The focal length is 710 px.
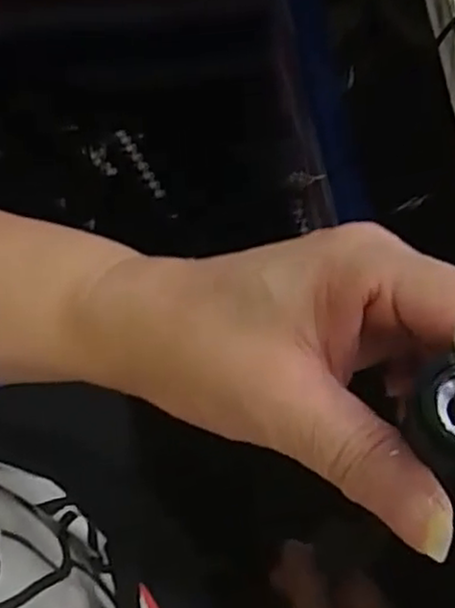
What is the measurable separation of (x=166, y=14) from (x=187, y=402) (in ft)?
3.057

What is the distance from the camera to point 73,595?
27.1 cm

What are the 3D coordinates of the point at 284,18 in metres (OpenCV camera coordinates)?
(0.087, -0.409, 1.015)

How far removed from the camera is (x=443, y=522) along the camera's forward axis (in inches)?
5.97

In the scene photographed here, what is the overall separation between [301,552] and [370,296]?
0.233m

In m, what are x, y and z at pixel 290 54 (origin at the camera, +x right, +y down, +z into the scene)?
(0.100, -0.376, 1.064)

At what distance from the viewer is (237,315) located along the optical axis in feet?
0.587

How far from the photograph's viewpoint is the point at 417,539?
0.155 meters

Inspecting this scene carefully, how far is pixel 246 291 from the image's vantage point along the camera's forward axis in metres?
0.181

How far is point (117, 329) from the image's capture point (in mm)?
197

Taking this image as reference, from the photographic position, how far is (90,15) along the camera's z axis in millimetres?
1013

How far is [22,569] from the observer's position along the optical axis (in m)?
0.271

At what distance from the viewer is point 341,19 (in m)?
1.006

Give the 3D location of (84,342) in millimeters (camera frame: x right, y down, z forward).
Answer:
(-39, 11, 208)
